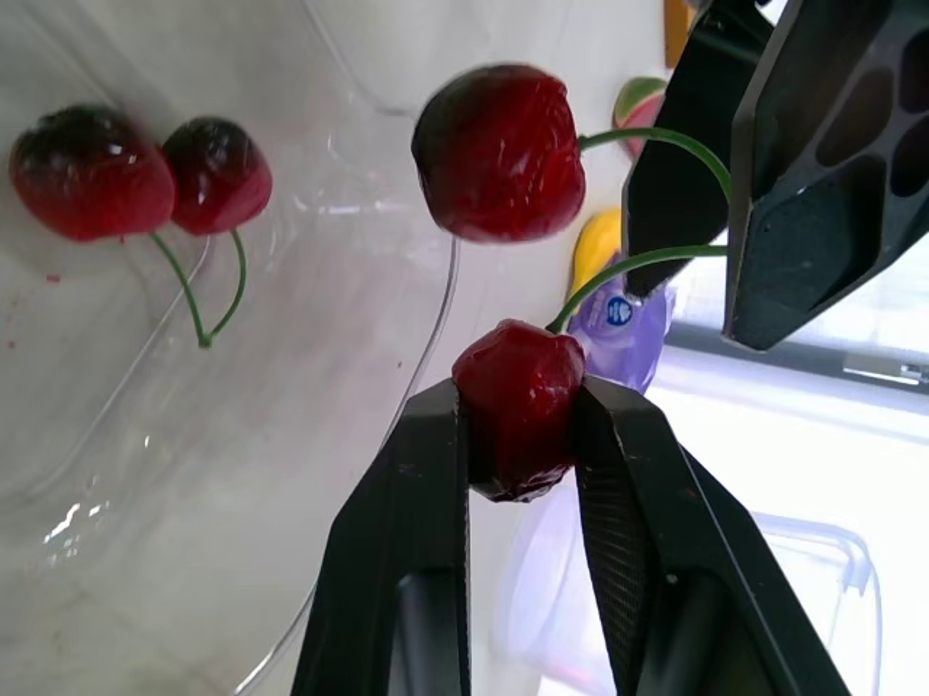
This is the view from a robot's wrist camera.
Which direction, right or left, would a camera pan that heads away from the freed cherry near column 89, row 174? Right
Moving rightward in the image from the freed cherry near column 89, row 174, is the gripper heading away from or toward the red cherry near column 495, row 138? Toward
